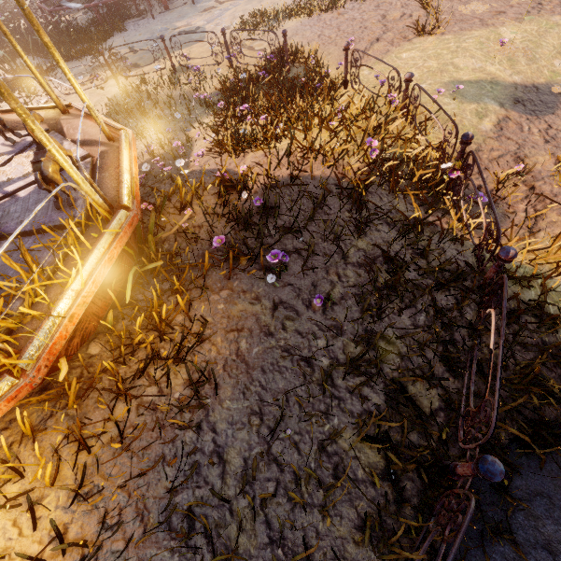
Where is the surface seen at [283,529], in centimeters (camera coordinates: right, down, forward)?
(2, 202, 242)

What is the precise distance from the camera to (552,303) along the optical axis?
3192mm

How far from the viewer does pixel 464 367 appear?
3.28m

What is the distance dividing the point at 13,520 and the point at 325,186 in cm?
468

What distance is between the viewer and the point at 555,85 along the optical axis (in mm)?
6343

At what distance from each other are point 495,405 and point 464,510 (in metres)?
1.58

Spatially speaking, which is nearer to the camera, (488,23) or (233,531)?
(233,531)

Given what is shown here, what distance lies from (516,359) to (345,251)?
85.7 inches

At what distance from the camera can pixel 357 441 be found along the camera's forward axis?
8.80ft

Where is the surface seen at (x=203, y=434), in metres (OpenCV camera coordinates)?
(-0.77, 1.54, 2.96)

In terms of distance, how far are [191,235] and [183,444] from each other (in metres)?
3.05

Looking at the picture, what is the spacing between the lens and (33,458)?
2.69 metres

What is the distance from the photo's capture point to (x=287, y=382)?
320cm

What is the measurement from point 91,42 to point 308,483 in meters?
17.9

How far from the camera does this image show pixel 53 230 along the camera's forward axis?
3559mm

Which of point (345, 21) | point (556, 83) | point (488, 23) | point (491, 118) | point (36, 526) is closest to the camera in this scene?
point (36, 526)

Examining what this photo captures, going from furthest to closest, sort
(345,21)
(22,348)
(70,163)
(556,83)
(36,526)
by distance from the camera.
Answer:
(345,21) > (556,83) > (70,163) > (22,348) > (36,526)

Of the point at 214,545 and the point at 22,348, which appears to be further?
the point at 22,348

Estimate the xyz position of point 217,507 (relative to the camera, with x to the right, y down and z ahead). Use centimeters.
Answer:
(-54, 195, 256)

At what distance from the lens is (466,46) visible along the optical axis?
7.27 metres

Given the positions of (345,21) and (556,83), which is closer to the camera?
(556,83)

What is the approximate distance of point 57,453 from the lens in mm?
2627

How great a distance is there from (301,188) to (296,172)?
0.38 m
